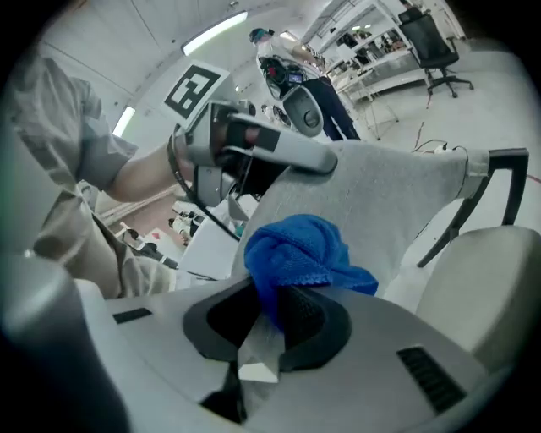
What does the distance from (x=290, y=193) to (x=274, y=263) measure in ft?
0.217

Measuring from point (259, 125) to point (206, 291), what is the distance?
129 millimetres

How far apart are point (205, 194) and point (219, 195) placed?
1.7 cm

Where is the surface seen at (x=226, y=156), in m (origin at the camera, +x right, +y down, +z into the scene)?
(-0.044, -0.057, 0.117)

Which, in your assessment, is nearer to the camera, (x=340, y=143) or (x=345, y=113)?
(x=340, y=143)

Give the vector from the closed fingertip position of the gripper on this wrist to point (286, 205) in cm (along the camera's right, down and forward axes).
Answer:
(2.2, -6.0, 1.2)

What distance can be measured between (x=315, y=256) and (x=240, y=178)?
0.112m

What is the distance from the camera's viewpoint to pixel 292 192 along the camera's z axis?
120mm

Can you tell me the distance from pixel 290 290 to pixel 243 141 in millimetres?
125

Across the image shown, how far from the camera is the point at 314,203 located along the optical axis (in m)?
0.107

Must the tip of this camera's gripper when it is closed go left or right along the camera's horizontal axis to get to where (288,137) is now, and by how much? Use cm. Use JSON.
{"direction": "right", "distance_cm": 2.2}

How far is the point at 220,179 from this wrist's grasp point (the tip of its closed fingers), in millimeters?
102

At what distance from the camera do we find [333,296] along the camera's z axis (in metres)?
0.063

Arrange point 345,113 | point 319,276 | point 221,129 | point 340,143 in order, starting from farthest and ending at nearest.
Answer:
1. point 345,113
2. point 340,143
3. point 221,129
4. point 319,276

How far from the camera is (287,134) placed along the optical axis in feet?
0.304

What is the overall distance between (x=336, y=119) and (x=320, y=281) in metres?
1.465

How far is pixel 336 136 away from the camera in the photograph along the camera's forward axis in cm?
119.9

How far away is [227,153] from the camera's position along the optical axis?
0.117 meters

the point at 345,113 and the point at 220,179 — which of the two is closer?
the point at 220,179

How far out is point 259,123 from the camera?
0.303ft

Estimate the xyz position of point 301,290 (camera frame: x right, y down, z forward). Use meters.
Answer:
(0.019, 0.048, 0.072)

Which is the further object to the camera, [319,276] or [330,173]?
[330,173]

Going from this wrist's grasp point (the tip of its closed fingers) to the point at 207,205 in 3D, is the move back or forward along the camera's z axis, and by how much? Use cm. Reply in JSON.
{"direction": "forward", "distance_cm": 3.8}

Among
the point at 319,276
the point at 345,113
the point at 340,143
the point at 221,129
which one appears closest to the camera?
the point at 319,276

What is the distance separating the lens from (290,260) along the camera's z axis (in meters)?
0.083

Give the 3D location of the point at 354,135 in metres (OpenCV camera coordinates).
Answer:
(0.834, -0.770, 1.024)

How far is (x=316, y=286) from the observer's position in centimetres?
7.5
